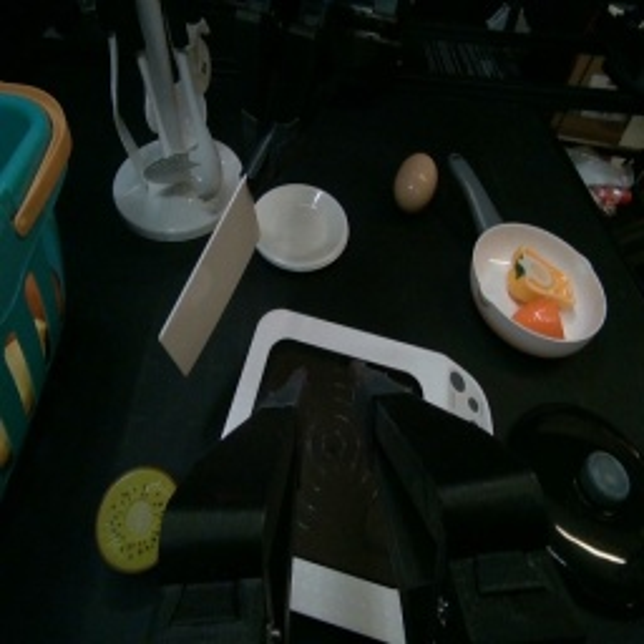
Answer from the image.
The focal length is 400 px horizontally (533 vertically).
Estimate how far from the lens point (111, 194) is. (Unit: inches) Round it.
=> Estimated at 15 in.
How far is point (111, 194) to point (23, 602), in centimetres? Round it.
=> Estimated: 28 cm.
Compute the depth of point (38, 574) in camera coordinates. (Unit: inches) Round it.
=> 9 in.
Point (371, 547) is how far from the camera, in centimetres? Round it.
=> 23 cm from the camera.
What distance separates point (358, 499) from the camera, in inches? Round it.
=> Point (358, 499) sits about 10 in away.
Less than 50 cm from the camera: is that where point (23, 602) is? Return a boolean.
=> True
